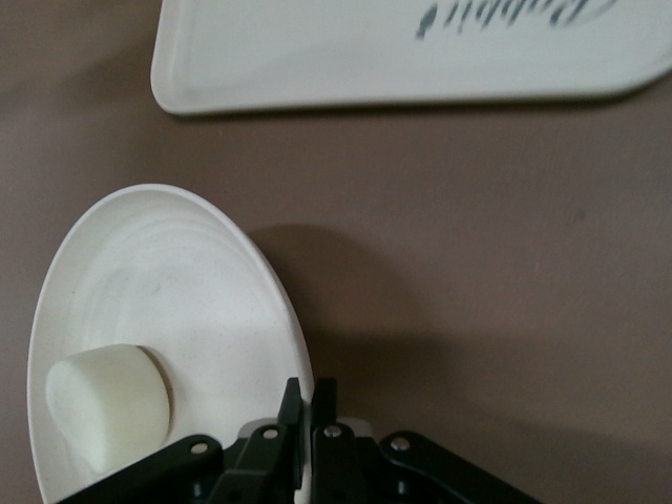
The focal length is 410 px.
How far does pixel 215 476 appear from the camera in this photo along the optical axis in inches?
4.18

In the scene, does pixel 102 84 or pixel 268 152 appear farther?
pixel 102 84

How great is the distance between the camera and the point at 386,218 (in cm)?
20.1

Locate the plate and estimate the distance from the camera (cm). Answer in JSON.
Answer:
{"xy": [168, 305], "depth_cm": 21.0}

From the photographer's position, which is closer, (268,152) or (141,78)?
(268,152)

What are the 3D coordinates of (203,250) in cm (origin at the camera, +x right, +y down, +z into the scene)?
(-6.5, -0.2, 19.5)

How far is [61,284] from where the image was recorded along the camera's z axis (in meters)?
0.221

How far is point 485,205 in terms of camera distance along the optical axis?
0.180 m

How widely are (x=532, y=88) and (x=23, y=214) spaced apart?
0.421 meters

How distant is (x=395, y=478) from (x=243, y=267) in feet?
0.366

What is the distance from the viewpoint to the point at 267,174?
0.780 ft

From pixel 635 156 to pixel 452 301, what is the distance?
9.1 centimetres

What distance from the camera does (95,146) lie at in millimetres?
323

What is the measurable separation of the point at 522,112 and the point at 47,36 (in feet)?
1.407

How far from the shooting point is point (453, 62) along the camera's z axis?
0.189 metres

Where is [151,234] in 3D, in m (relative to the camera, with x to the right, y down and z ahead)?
(-0.095, -0.010, 0.205)

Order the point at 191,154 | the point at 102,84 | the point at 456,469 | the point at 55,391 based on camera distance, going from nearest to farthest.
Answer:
the point at 456,469 → the point at 55,391 → the point at 191,154 → the point at 102,84

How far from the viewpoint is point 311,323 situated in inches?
8.48

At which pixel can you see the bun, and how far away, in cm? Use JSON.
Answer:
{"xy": [108, 405], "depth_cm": 18.7}
